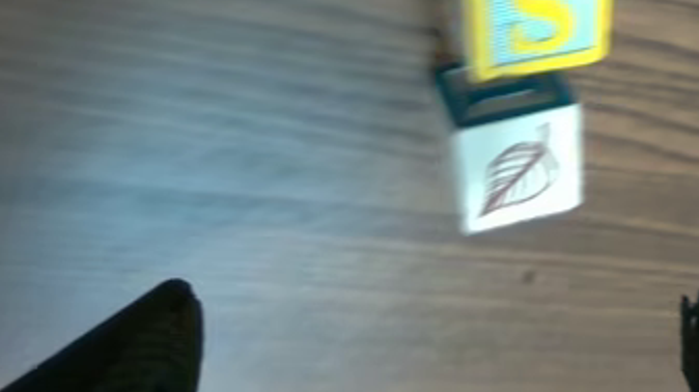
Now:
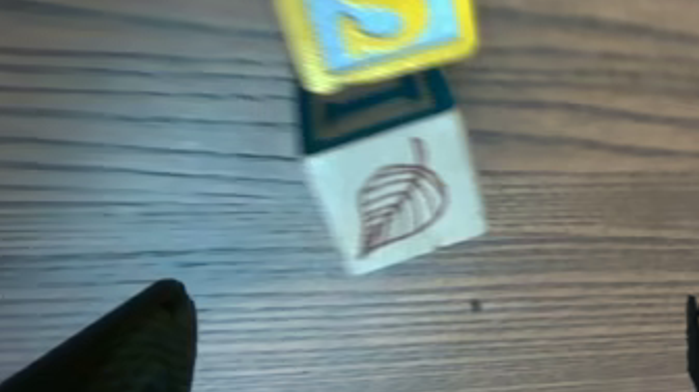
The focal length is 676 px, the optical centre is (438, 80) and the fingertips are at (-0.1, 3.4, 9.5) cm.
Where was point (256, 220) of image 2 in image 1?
[369, 181]
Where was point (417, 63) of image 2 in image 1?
[559, 65]
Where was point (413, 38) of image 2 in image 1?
[560, 46]
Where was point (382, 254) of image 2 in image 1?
[494, 216]
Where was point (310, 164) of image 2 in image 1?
[460, 135]
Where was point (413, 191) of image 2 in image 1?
[530, 167]
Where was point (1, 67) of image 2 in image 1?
[199, 33]
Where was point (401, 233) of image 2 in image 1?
[512, 200]
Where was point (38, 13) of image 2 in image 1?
out of view
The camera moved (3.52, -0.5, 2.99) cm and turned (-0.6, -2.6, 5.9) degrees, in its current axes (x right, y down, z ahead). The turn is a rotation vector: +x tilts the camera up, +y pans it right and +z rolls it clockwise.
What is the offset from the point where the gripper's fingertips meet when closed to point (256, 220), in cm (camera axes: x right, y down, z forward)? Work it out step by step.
In image 1: (369, 181)
Lens distortion: small
Corrected for the turn = (369, 181) rotated by (0.6, 2.6, -5.9) degrees = (410, 178)
Parallax in x = 410 - 256 = 154 px
Pixels from centre = 410 - 438 = -28 px
Depth = (focal length × move right - pixels from centre × move ahead) / parallax = (676 × 3.52 - (-28) × 2.99) / 154 = (2379.52 - (-83.72)) / 154 = 2463.24 / 154 = 16.0 cm
Right of the camera = (x - centre x) × depth / focal length = (256 - 438) × 16.0 / 676 = -4.3 cm
Down from the camera = (y - centre y) × depth / focal length = (220 - 80) × 16.0 / 676 = 3.3 cm
Offset = (right, down, depth) - fingertips = (-4.3, 3.3, 16.0) - (-0.1, 3.4, 9.5) = (-4.2, -0.1, 6.5) cm
Between the fingers? no
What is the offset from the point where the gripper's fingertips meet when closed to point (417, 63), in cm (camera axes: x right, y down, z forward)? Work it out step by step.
In image 1: (559, 65)
Lens distortion: small
Corrected for the turn = (559, 65) rotated by (0.6, 2.6, -5.9) degrees = (588, 44)
Parallax in x = 588 - 417 = 171 px
Pixels from centre = 588 - 438 = 150 px
Depth = (focal length × move right - pixels from centre × move ahead) / parallax = (676 × 3.52 - 150 × 2.99) / 171 = (2379.52 - 448.5) / 171 = 1931.02 / 171 = 11.3 cm
Right of the camera = (x - centre x) × depth / focal length = (417 - 438) × 11.3 / 676 = -0.4 cm
Down from the camera = (y - centre y) × depth / focal length = (63 - 80) × 11.3 / 676 = -0.3 cm
Offset = (right, down, depth) - fingertips = (-0.4, -0.3, 11.3) - (-0.1, 3.4, 9.5) = (-0.3, -3.7, 1.8) cm
Between the fingers? no
